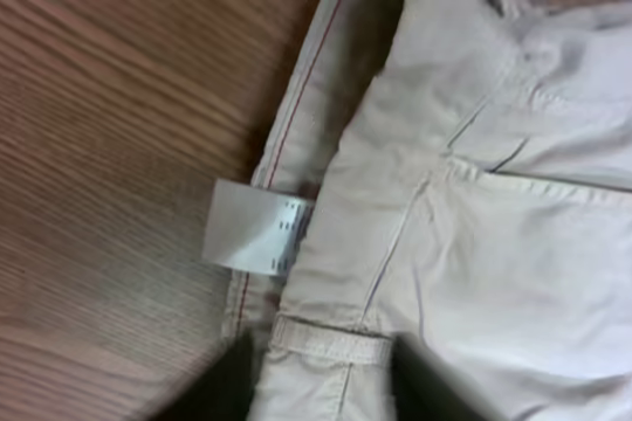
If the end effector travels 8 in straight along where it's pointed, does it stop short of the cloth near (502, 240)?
no
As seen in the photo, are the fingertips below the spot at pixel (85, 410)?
no
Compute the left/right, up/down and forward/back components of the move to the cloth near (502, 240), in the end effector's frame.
right by 4.3 in / down by 1.8 in / forward by 5.1 in
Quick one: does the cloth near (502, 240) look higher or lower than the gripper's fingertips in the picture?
higher
